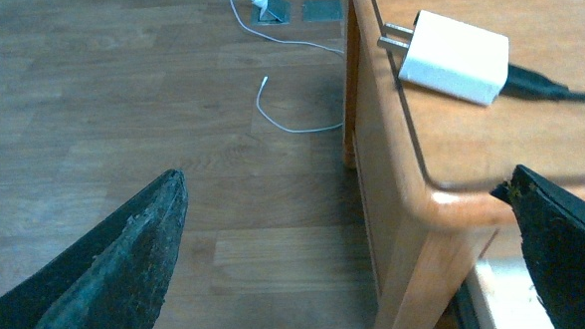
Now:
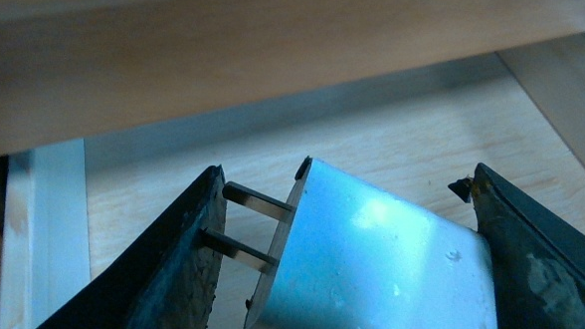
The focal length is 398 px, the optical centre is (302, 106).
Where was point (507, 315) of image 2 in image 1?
on the gripper
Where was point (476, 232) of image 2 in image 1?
on the gripper
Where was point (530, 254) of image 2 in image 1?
on the gripper
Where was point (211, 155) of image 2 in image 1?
hidden
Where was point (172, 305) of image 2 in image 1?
on the gripper
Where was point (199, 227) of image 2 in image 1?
on the gripper
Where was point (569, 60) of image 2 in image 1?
out of view
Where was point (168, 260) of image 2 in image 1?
on the gripper
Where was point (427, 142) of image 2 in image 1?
out of view
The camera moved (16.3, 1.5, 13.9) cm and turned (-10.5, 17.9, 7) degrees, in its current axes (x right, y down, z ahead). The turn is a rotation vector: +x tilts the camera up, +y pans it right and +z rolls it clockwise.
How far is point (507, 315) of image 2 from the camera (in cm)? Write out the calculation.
Match in image 1: it moves with the camera, so can't triangulate
Depth ≈ 7.6 cm
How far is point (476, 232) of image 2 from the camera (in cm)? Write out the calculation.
Match in image 1: it moves with the camera, so can't triangulate
Depth ≈ 8.6 cm
